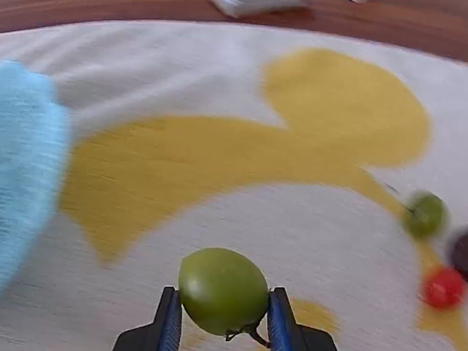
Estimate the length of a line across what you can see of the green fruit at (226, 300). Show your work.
Actual span ≈ 2.9 cm
Opposite edges: (208, 248), (238, 332)
Span in the image = √((238 − 208)² + (332 − 248)²) = 89 px
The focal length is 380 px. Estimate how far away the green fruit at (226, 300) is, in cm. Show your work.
Distance from the camera = focal length × actual span / span in the image = 380 × 2.9 / 89 = 12.4 cm
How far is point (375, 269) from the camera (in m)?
0.217
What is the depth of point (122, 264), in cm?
21.0
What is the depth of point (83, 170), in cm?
24.4
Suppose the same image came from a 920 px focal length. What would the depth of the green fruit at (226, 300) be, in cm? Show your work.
Distance from the camera = focal length × actual span / span in the image = 920 × 2.9 / 89 = 30.0 cm
